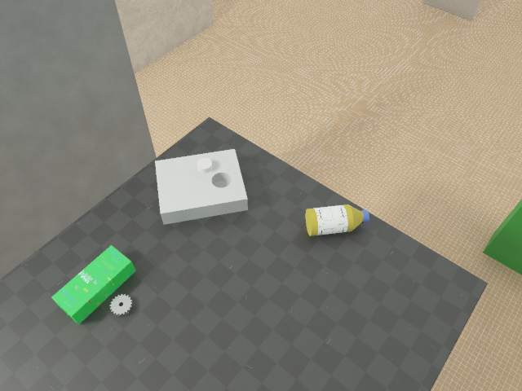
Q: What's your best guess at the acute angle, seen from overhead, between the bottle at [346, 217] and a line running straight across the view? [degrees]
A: Approx. 8°.
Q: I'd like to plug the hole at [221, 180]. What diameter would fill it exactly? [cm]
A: Approx. 5 centimeters.
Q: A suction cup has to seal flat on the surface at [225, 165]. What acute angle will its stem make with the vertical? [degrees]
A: Approx. 0°.
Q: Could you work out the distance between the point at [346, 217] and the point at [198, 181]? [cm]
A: Approx. 36 centimeters.
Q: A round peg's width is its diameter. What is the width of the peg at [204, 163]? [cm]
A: Approx. 4 centimeters.
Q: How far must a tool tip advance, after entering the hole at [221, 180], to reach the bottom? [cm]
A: Approx. 3 centimeters.
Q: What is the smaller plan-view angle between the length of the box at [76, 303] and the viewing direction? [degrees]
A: Approx. 37°.
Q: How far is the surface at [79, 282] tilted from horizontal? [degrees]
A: Approx. 0°.
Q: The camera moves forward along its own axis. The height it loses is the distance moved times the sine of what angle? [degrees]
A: Approx. 53°.
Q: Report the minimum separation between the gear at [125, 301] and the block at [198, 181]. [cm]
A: Approx. 19 centimeters.
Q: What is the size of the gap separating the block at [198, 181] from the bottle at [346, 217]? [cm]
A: Approx. 14 centimeters.
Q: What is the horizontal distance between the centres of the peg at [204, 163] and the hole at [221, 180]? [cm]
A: Approx. 6 centimeters.
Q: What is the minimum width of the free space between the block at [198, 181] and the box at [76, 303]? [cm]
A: Approx. 12 centimeters.
